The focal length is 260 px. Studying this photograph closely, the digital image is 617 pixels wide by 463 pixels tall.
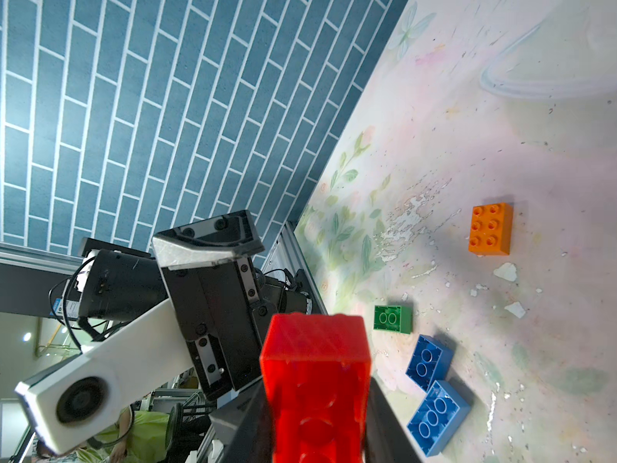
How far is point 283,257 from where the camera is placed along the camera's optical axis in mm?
716

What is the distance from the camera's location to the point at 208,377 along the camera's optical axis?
0.17 m

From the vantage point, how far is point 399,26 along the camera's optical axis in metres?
0.56

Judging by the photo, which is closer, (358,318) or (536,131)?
(358,318)

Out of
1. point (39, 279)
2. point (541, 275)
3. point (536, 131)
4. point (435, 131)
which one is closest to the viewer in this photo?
point (541, 275)

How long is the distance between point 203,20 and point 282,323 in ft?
2.04

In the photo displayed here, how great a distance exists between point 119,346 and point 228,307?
6.0 centimetres

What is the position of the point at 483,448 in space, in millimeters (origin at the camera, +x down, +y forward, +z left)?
(191, 238, -166)

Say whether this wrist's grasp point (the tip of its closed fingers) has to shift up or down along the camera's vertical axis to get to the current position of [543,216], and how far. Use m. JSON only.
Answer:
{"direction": "up", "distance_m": 0.067}

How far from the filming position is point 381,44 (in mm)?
618

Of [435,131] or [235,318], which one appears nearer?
[235,318]

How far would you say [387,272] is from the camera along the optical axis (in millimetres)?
399

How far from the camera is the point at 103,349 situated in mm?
128

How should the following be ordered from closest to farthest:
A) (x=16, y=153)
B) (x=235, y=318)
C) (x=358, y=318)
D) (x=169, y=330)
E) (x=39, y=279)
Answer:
(x=358, y=318), (x=169, y=330), (x=235, y=318), (x=16, y=153), (x=39, y=279)

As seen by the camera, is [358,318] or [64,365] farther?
[64,365]

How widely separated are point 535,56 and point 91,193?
0.82 m

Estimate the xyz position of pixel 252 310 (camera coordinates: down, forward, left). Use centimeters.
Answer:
(5.2, 18.1, 3.9)

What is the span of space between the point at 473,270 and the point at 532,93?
19.5cm

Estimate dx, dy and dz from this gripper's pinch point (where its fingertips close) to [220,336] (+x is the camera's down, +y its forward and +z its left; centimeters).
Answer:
(1.1, 7.6, 5.9)

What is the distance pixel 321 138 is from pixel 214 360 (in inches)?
23.93

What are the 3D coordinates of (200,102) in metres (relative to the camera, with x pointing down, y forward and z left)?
(-0.261, 0.577, 0.234)

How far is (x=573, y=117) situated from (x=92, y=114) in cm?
75.2

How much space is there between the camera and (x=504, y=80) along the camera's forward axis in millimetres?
324

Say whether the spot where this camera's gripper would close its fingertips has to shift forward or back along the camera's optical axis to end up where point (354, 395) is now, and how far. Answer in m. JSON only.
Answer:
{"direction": "back", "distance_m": 0.017}

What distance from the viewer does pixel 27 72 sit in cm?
48.0

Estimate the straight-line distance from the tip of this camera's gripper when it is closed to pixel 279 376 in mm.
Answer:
24

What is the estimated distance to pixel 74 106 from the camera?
0.52m
